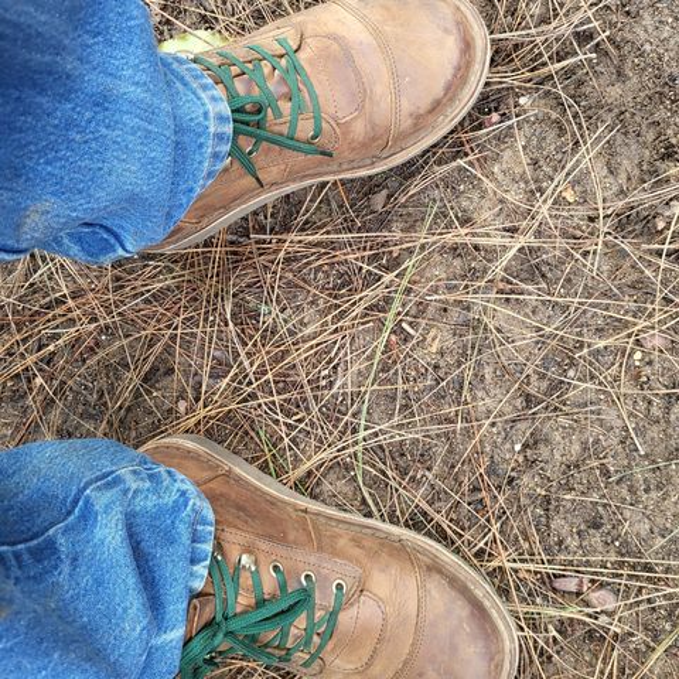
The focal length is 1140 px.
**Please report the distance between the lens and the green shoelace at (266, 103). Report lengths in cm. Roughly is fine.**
Somewhere near 77 centimetres.

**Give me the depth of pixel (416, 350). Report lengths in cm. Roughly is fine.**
It's about 81 centimetres away.

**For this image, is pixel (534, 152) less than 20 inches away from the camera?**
Nope

